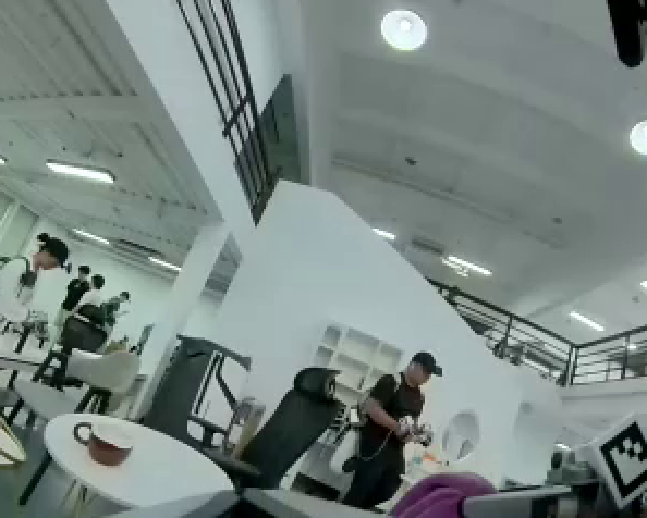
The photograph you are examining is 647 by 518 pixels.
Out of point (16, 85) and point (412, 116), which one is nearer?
point (16, 85)

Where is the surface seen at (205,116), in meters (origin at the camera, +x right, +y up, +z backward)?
(-0.921, 1.238, -2.625)

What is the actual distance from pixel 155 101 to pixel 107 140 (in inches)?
59.15

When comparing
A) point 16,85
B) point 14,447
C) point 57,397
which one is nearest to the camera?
point 14,447

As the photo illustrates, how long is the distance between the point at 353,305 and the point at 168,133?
2.65 m

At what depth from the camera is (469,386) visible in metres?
3.57

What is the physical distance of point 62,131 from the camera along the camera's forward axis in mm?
2995

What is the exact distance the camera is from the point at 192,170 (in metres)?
2.77

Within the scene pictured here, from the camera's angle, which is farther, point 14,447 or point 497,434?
point 497,434

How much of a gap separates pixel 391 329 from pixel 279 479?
280.0 centimetres

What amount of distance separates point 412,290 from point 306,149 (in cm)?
311.2

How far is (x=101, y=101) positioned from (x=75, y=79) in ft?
1.04

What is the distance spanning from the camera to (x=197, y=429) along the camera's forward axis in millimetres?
2239

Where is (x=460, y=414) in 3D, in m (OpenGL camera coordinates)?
(1.605, -1.640, -3.419)

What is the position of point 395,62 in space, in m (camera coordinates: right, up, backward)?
(1.111, 2.814, -4.672)

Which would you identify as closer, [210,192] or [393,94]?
[210,192]

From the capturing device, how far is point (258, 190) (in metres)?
4.66

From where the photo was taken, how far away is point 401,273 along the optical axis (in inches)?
161.66

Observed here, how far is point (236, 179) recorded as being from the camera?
3481mm

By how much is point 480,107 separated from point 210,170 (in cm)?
407.4

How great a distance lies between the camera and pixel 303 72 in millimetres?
4398

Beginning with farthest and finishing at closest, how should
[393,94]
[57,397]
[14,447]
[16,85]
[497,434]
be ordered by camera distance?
[393,94] → [497,434] → [16,85] → [57,397] → [14,447]

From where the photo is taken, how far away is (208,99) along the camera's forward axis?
8.489 ft
